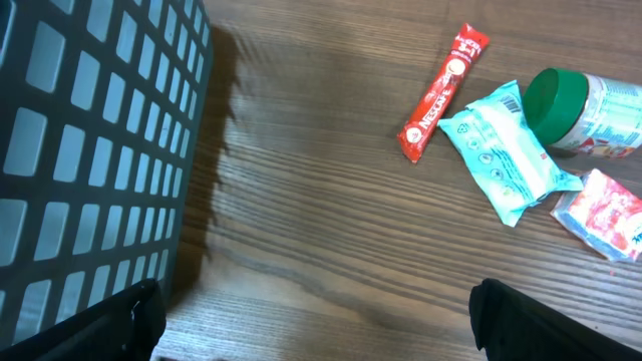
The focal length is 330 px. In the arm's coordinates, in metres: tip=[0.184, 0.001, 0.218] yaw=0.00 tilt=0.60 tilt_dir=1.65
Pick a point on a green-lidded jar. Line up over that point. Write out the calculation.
Green-lidded jar: pixel (583, 106)
Going straight down, the gripper lands at: (332, 247)
Offset right in the image ≈ 0.207 m
Offset up in the image ≈ 0.121 m
Image right, in the arm's axes = (cos(yaw), sin(yaw)) = (cos(0.00), sin(0.00)) = (1.000, 0.000)
Image up, in the arm's axes = (-sin(yaw), cos(yaw)) = (0.000, 1.000)
Move = offset right * image right + offset up * image up = 0.207 * (1.000, 0.000) + 0.121 * (0.000, 1.000) = (0.207, 0.121) m
Goal = tip + move = (0.184, 0.001) + (0.207, 0.121) = (0.391, 0.122) m
Length of the move = sqrt(0.207^2 + 0.121^2) = 0.240 m
Already lined up (within 0.02 m)? 0.240 >= 0.02, so no
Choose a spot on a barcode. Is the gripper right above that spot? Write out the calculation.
Barcode: pixel (509, 101)
Going straight down, the gripper lands at: (332, 247)
Offset right in the image ≈ 0.164 m
Offset up in the image ≈ 0.138 m
Image right, in the arm's axes = (cos(yaw), sin(yaw)) = (cos(0.00), sin(0.00)) = (1.000, 0.000)
Image up, in the arm's axes = (-sin(yaw), cos(yaw)) = (0.000, 1.000)
Move = offset right * image right + offset up * image up = 0.164 * (1.000, 0.000) + 0.138 * (0.000, 1.000) = (0.164, 0.138) m
Goal = tip + move = (0.184, 0.001) + (0.164, 0.138) = (0.348, 0.139) m
Length of the move = sqrt(0.164^2 + 0.138^2) = 0.214 m
Lined up (within 0.02 m)? 0.214 >= 0.02, so no
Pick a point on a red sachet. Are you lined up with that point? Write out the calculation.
Red sachet: pixel (471, 41)
Going straight down, the gripper lands at: (332, 247)
Offset right in the image ≈ 0.142 m
Offset up in the image ≈ 0.212 m
Image right, in the arm's axes = (cos(yaw), sin(yaw)) = (cos(0.00), sin(0.00)) = (1.000, 0.000)
Image up, in the arm's axes = (-sin(yaw), cos(yaw)) = (0.000, 1.000)
Move = offset right * image right + offset up * image up = 0.142 * (1.000, 0.000) + 0.212 * (0.000, 1.000) = (0.142, 0.212) m
Goal = tip + move = (0.184, 0.001) + (0.142, 0.212) = (0.326, 0.213) m
Length of the move = sqrt(0.142^2 + 0.212^2) = 0.255 m
Lined up (within 0.02 m)? 0.255 >= 0.02, so no
